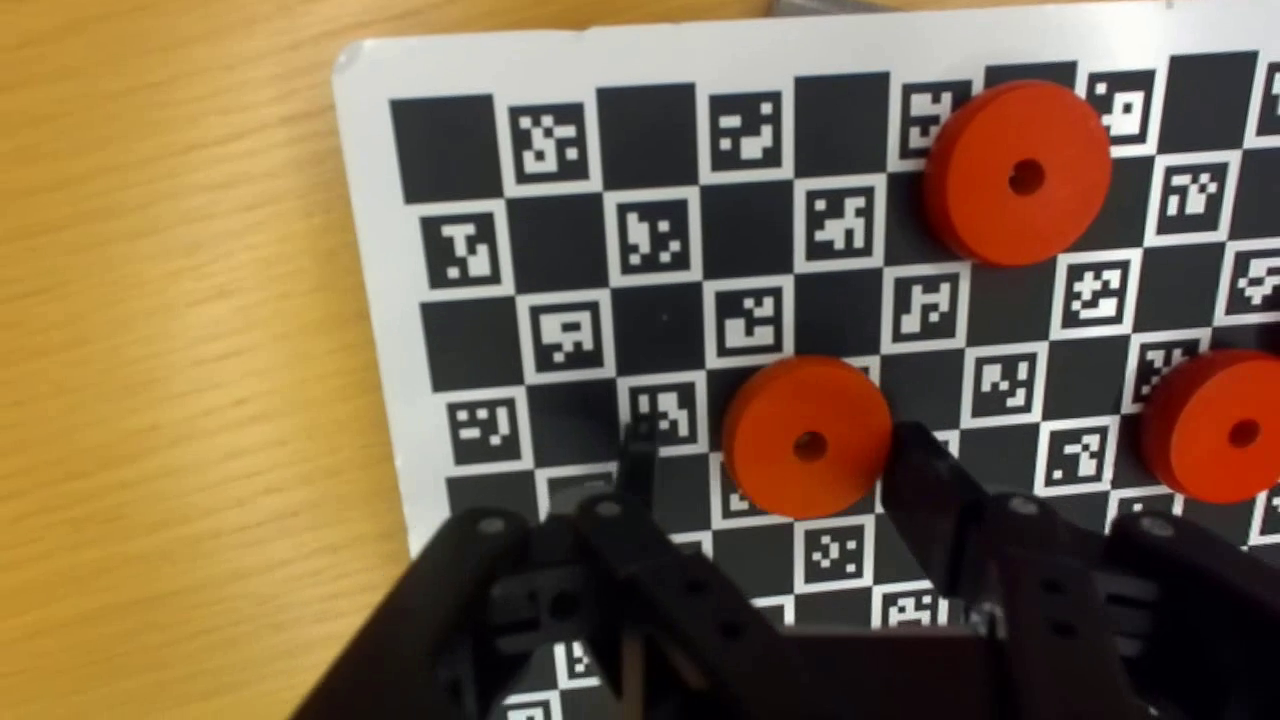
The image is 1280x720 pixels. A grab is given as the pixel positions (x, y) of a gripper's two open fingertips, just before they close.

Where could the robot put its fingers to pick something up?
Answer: [[979, 312], [1030, 24]]

